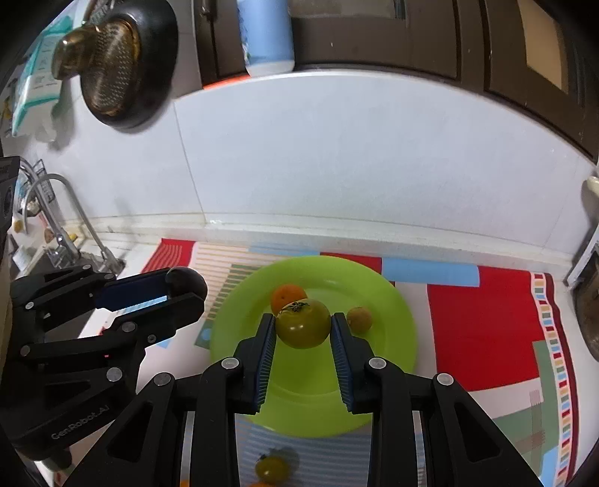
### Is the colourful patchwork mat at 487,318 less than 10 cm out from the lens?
No

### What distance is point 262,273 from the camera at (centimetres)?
29.2

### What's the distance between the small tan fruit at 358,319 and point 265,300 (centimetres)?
11.2

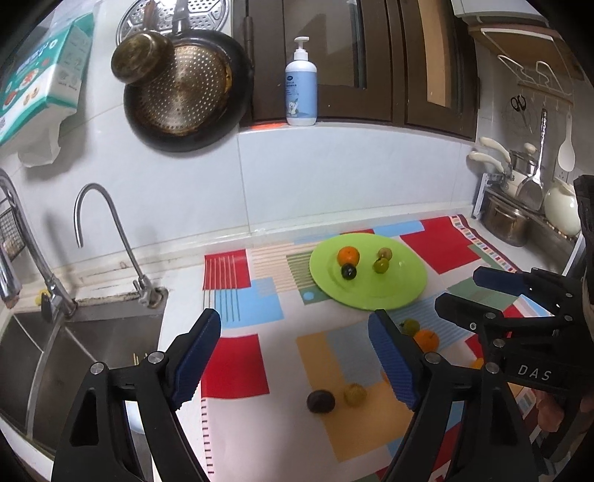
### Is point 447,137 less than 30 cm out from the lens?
No

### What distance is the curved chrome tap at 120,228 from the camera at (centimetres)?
29.0

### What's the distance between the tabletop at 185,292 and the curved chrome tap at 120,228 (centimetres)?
16.9

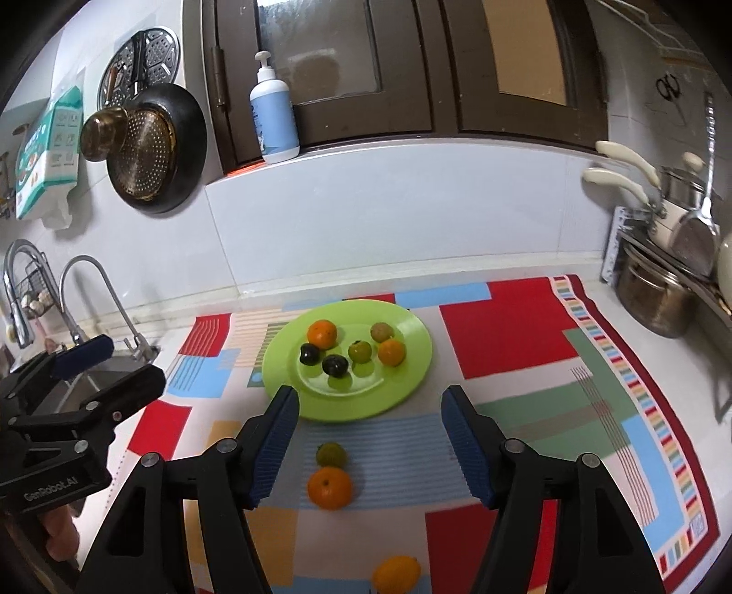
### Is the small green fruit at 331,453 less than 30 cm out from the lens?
Yes

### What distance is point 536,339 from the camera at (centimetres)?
34.7

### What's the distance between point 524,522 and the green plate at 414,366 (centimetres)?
27.9

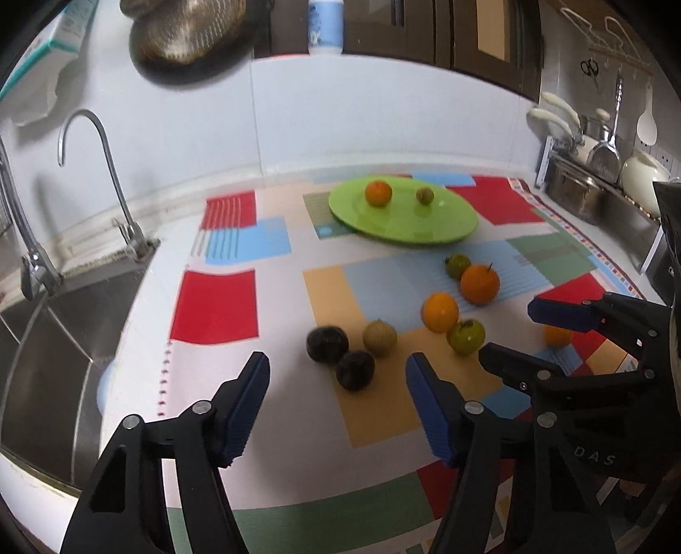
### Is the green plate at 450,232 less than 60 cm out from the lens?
Yes

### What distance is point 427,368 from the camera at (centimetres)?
9.7

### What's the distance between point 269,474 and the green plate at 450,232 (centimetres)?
32.2

